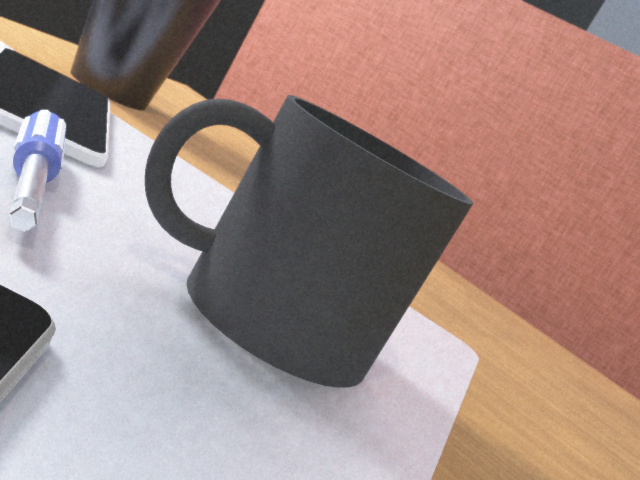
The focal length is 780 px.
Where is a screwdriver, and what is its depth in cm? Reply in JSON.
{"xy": [36, 163], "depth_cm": 30.3}
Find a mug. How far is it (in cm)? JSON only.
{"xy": [309, 237], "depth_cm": 27.5}
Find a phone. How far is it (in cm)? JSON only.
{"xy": [60, 98], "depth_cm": 44.4}
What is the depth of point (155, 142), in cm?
29.0
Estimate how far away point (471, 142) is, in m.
0.725
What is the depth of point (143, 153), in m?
0.466
